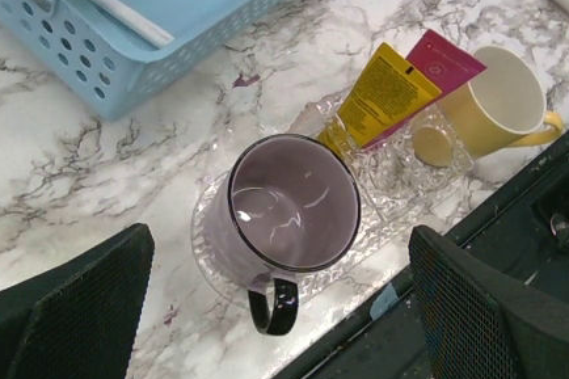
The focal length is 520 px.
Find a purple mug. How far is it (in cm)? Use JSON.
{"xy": [282, 218], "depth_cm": 39.5}
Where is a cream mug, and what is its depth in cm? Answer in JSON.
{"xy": [487, 125], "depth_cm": 39.3}
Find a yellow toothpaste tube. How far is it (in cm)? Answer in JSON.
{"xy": [391, 92], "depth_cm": 32.3}
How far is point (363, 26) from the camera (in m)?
0.52
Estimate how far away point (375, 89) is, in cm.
32.7
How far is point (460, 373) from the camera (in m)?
0.10
